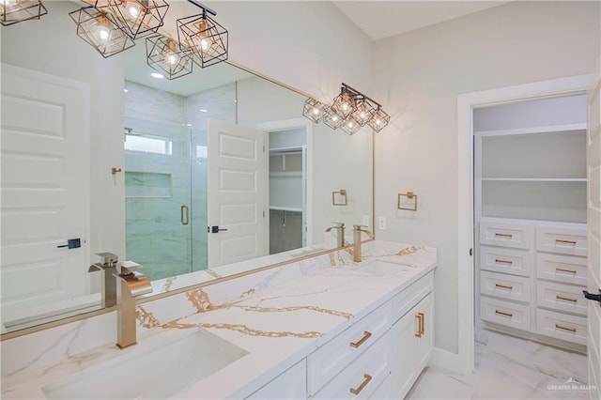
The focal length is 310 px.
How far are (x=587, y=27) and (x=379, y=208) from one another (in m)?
1.72

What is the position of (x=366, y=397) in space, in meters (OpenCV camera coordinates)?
(0.31, 0.91, 1.42)

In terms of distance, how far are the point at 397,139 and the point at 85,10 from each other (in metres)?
2.17

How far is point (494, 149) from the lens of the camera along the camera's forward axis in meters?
3.26

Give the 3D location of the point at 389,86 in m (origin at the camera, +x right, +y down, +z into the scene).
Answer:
(0.75, -0.96, 2.62)

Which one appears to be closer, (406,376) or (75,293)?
(75,293)

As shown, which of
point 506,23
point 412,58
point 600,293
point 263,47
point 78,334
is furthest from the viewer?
point 412,58

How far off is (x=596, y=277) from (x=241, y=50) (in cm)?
196

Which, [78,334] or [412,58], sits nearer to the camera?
[78,334]

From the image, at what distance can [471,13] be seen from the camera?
222 cm

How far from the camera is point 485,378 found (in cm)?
225

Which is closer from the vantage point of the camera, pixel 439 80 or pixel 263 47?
pixel 263 47

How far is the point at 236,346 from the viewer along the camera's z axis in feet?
3.41

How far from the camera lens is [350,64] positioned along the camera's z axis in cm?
239

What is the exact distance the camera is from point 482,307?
3033mm

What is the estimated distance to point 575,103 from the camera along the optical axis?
285 centimetres

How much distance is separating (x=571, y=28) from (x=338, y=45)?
1424mm

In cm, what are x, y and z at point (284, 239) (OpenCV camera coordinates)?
(-10, 25, 193)

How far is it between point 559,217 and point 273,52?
304 cm

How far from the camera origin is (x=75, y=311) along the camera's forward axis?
1.01 metres

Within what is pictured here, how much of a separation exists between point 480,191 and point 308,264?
209cm

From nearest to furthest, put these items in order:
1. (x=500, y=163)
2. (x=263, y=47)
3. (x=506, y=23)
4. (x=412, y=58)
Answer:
(x=263, y=47), (x=506, y=23), (x=412, y=58), (x=500, y=163)

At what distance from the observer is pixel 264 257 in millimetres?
1771
